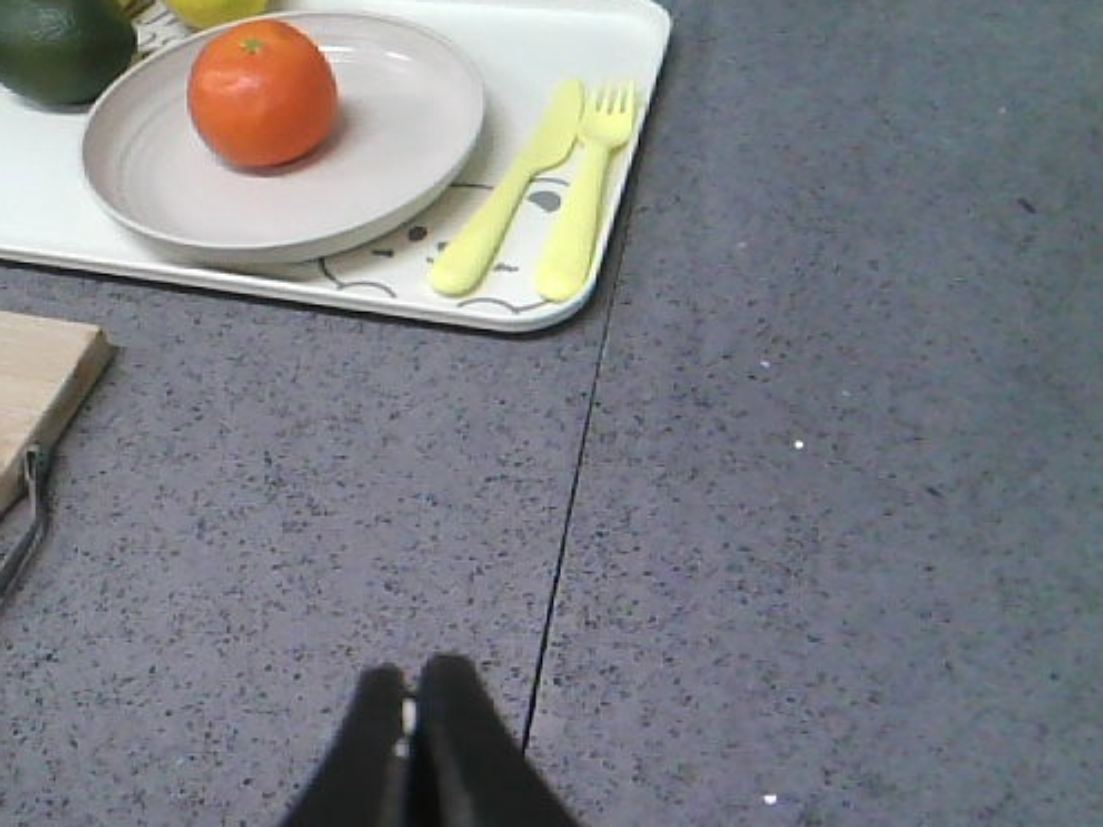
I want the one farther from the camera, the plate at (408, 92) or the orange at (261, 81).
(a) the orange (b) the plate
(b)

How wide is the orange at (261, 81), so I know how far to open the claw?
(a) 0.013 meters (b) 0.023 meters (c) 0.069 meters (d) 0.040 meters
(c)

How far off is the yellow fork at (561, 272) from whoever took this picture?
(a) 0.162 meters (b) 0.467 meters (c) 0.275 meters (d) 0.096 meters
(b)

